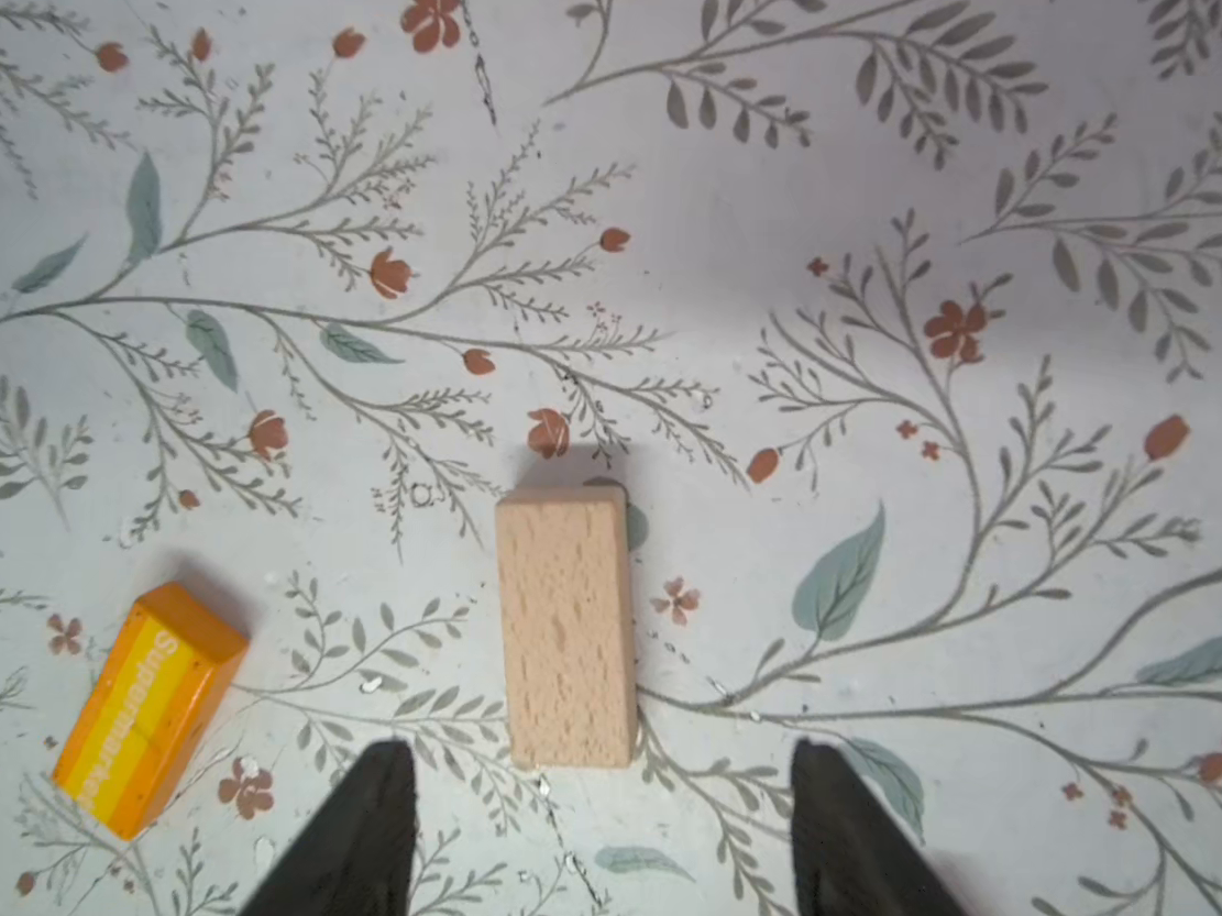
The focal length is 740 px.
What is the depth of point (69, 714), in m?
0.217
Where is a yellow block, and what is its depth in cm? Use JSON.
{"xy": [173, 665], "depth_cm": 19.2}
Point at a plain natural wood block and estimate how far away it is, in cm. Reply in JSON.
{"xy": [561, 528], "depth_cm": 17.0}
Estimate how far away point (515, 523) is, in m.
0.172
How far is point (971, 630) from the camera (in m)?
0.169
